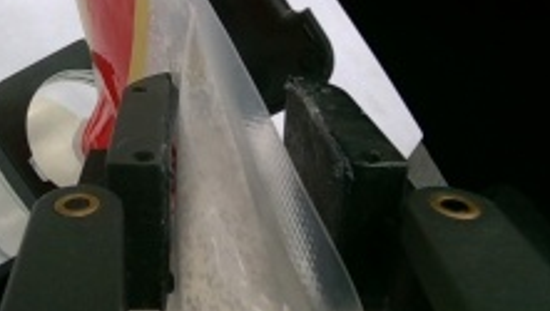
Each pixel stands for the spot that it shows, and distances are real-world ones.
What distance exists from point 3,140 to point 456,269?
0.567ft

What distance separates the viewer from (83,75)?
22.5 centimetres

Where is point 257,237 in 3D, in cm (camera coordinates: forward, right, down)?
(8.7, -0.3, 1.3)

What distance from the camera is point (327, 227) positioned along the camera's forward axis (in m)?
0.089

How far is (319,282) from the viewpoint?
0.082 meters

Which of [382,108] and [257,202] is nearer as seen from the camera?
[257,202]

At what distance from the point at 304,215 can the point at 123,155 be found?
0.030 meters

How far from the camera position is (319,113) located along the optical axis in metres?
0.097

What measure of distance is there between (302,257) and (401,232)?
0.047 ft

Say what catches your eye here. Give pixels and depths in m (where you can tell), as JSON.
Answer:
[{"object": "bag", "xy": [215, 240]}, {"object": "roll", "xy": [26, 143], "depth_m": 0.194}]

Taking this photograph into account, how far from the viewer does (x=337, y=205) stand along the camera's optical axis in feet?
0.279

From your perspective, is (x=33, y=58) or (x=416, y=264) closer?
(x=416, y=264)

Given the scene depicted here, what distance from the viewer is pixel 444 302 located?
0.068 meters

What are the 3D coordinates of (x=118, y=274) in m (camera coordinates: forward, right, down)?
(0.060, -0.018, 0.014)

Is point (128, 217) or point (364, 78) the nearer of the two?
point (128, 217)

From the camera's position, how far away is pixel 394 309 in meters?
0.084

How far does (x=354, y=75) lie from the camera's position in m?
0.494
